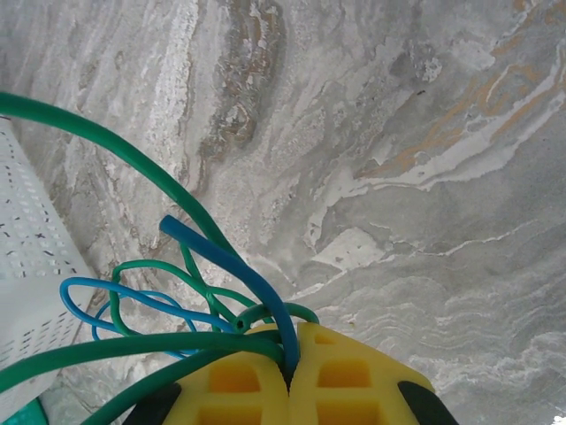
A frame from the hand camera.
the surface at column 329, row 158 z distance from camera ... 6.8 inches.
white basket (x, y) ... column 26, row 266
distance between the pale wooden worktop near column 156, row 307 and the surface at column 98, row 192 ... No pale wooden worktop visible.
